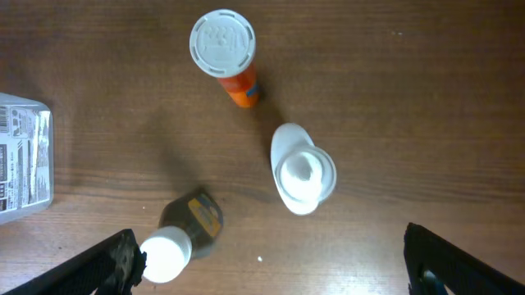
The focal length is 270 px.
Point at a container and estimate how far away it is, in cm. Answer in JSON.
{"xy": [223, 34], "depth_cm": 13.7}
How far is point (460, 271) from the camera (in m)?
0.068
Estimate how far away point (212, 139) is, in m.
0.273
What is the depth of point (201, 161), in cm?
27.4
